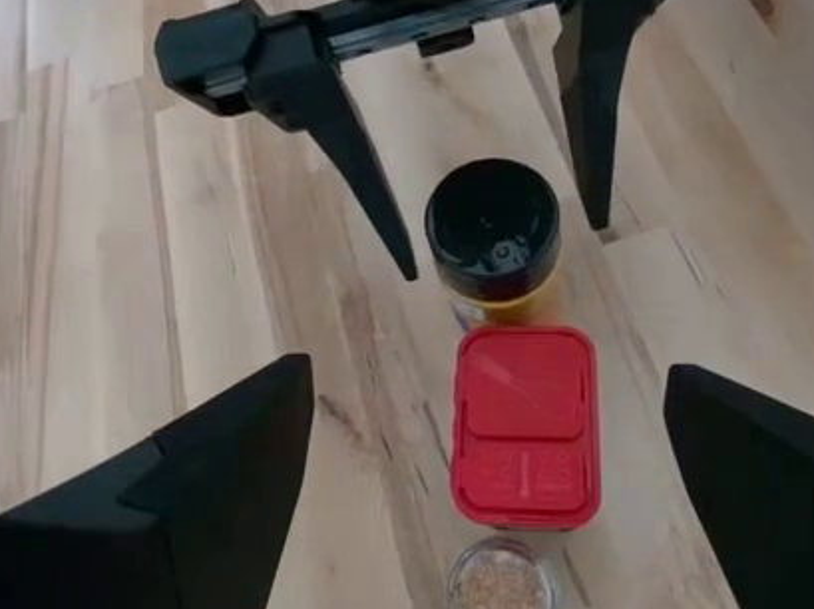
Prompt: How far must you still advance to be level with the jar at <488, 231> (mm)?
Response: about 106 millimeters

